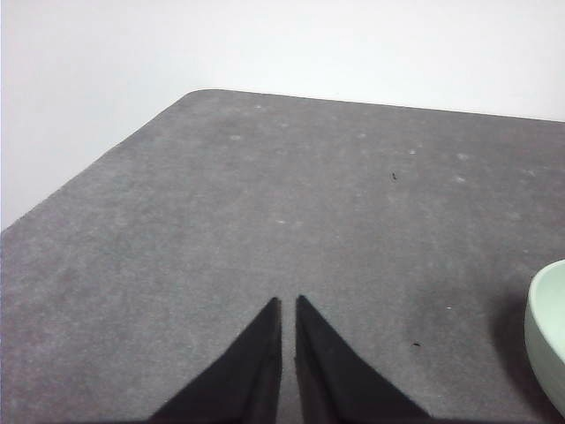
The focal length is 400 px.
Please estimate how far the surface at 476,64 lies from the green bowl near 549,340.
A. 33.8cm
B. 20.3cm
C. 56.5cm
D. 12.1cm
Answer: C
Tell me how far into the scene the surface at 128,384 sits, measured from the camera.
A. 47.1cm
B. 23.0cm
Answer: B
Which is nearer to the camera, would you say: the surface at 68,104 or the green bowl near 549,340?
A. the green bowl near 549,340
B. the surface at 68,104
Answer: A
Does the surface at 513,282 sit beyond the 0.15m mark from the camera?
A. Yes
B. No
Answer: A
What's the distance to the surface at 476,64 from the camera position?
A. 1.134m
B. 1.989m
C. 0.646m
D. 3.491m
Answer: C
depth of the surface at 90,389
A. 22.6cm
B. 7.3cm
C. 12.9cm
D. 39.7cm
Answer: A
